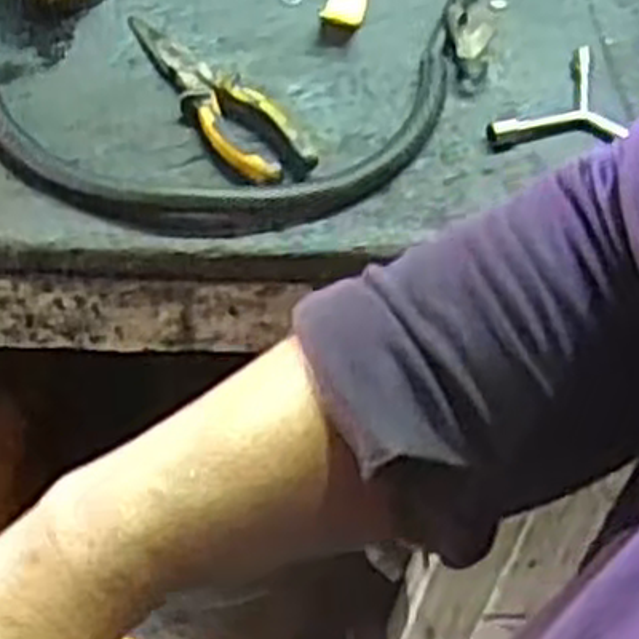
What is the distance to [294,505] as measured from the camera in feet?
1.29

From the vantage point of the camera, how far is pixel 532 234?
1.334 ft

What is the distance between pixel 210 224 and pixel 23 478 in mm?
387

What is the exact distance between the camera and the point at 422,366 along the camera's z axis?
39.0 cm

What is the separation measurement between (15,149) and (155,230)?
12.1 cm

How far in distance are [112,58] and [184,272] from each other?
196mm

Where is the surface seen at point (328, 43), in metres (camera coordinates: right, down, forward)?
(0.007, -0.207, 0.856)

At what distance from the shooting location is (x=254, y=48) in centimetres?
84.5

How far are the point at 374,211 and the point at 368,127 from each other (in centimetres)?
8.2

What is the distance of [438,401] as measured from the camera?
388mm

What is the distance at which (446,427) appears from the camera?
38.9 centimetres

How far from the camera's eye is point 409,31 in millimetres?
863

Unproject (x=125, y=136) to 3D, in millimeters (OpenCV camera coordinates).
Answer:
(-133, -125, 779)

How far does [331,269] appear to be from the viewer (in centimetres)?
74.2

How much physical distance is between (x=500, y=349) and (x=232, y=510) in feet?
0.34

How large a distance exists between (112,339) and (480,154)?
0.28m

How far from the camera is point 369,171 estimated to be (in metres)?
0.76

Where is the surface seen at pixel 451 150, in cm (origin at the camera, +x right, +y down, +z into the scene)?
(9.0, -11.6, 79.2)
